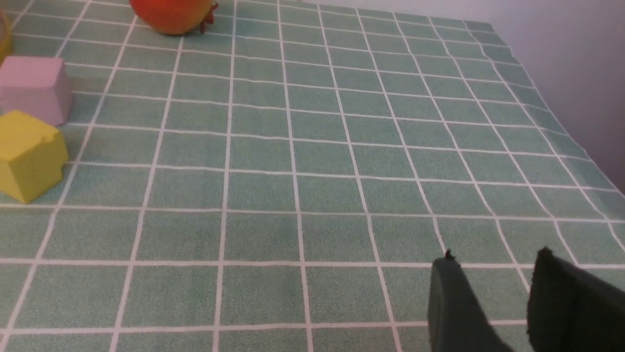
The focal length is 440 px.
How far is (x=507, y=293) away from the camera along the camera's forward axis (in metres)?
0.28

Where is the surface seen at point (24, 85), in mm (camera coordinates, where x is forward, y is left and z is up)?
(287, 192, 64)

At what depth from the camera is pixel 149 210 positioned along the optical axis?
0.28 metres

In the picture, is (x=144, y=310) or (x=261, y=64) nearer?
(x=144, y=310)

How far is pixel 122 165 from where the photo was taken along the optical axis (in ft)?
0.98

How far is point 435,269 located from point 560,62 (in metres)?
0.61

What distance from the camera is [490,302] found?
0.27 metres

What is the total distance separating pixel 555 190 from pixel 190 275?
28.8 cm

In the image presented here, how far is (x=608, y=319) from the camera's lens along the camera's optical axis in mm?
81

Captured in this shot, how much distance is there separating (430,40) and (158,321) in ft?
1.42

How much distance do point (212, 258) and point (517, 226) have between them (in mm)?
215

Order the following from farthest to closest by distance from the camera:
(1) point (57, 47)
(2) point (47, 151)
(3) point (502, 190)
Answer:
1. (1) point (57, 47)
2. (3) point (502, 190)
3. (2) point (47, 151)

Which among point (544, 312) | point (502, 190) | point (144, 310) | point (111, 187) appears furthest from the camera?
point (502, 190)

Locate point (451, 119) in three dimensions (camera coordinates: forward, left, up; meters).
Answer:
(0.409, -0.120, 0.060)

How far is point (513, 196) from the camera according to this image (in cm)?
34.4

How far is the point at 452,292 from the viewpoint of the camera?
9.2cm

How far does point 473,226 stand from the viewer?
315 millimetres

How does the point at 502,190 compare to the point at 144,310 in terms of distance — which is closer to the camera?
the point at 144,310

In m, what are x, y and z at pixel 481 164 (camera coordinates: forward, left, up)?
(0.368, -0.132, 0.017)

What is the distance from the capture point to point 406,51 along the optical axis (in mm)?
491

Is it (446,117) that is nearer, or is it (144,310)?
(144,310)

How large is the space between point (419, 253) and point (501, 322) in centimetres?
6.2

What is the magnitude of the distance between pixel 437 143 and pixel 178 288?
24.1cm
